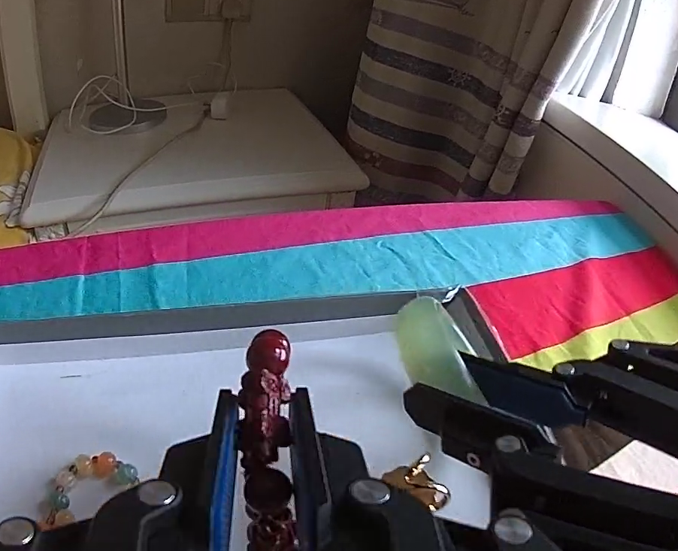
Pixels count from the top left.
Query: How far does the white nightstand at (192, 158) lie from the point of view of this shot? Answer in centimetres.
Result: 67.4cm
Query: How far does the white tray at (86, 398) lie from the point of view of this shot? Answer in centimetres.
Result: 20.0cm
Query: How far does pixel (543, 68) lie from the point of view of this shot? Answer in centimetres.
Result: 49.9cm
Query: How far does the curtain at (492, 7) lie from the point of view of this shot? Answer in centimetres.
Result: 62.5cm
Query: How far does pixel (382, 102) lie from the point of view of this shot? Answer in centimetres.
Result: 73.8cm
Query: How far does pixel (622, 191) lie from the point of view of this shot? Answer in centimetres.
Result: 49.0cm
